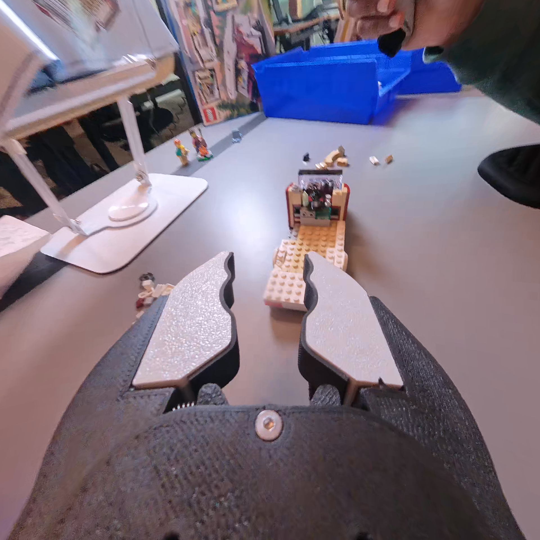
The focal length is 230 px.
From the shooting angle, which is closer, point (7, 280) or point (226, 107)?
point (7, 280)

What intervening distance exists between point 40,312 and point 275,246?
271 mm

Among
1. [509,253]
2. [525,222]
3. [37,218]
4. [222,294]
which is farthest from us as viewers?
[37,218]

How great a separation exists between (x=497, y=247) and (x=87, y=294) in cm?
44.0

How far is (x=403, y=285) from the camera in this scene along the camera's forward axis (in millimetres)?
213

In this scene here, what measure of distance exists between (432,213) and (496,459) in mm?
235

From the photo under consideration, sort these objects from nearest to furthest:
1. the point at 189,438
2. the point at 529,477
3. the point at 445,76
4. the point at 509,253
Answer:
1. the point at 189,438
2. the point at 529,477
3. the point at 509,253
4. the point at 445,76

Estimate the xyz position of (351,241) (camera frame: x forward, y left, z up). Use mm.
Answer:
(259, -93, 32)

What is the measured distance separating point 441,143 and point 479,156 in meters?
0.066

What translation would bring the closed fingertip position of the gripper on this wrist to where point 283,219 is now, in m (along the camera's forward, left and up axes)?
(0.158, -0.019, 0.058)

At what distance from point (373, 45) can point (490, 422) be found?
0.728 m

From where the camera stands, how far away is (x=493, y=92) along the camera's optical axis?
252mm

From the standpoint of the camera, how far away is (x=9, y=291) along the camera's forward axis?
0.912 ft

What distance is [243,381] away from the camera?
17.6 centimetres

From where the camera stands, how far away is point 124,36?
254 millimetres

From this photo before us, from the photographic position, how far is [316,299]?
9.2 centimetres

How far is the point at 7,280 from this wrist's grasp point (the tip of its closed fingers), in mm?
329

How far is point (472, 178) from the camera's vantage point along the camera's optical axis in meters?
0.304

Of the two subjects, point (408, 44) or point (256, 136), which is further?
point (256, 136)

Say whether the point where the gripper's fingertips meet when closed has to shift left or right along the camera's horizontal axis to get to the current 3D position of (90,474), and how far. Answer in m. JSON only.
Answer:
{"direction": "left", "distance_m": 0.034}

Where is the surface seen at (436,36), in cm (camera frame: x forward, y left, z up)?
(24.0, -17.6, 24.8)

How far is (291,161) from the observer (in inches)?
16.05

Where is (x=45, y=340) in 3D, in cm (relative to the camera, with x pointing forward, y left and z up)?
(22.4, 22.2, -7.0)

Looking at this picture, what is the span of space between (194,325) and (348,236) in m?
0.228

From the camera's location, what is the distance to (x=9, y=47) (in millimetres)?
152

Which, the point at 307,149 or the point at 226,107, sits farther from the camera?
the point at 226,107

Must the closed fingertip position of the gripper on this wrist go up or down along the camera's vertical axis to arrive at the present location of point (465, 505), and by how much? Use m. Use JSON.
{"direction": "down", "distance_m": 0.050}
